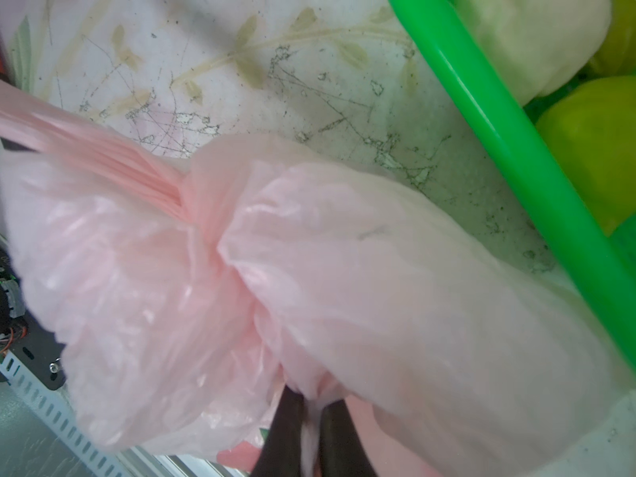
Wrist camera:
The green basket at (528,185) sits 4 in from the camera.
From where the picture was taken, the point at (598,176) is about 5 in away.
Measured from the camera, the point at (351,433) is 3 in away.
The point at (547,55) has a depth from the camera of 5 in.
For the point at (400,112) versus the point at (22,365), closer to the camera is the point at (400,112).
The image puts the point at (134,32) at a depth of 8 in.
From where the picture was taken, the point at (580,29) is about 5 in away.
The point at (351,433) and the point at (598,176) sit about 6 in from each other.
